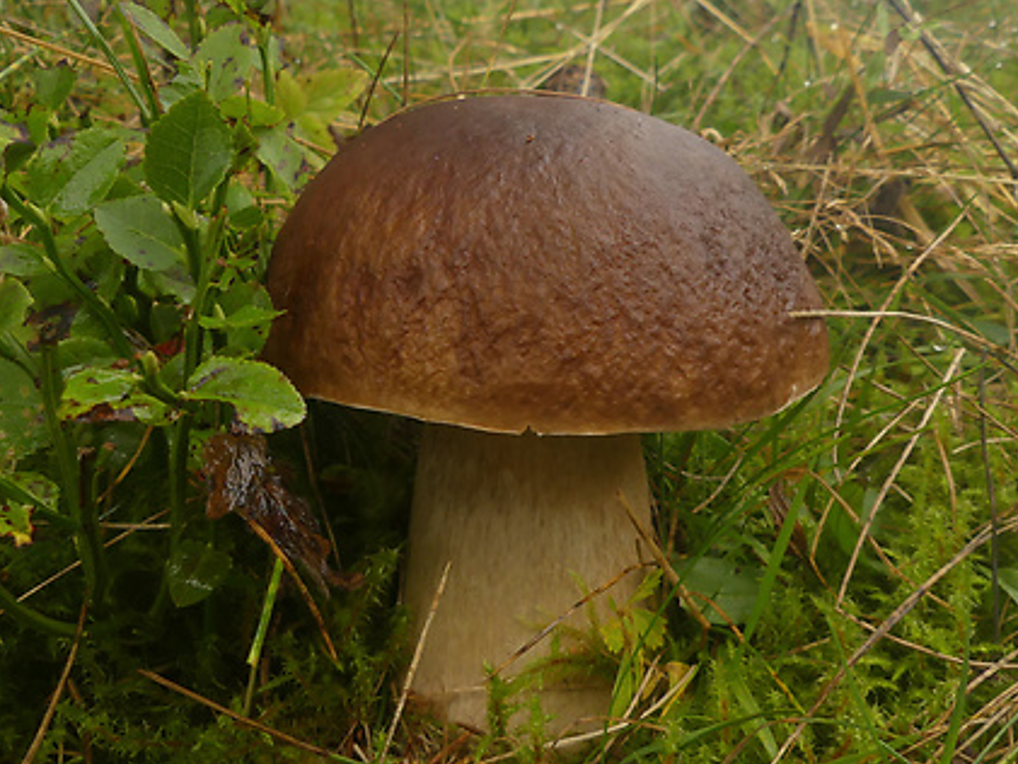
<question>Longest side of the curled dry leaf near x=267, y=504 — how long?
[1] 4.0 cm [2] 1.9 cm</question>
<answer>1</answer>
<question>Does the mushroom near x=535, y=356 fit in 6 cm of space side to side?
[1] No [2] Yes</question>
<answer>1</answer>
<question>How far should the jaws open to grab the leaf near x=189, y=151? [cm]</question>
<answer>1.5 cm</answer>
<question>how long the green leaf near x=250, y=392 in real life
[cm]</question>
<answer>2.0 cm</answer>
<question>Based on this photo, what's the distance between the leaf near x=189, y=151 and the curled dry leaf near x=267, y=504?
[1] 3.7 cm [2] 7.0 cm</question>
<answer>2</answer>
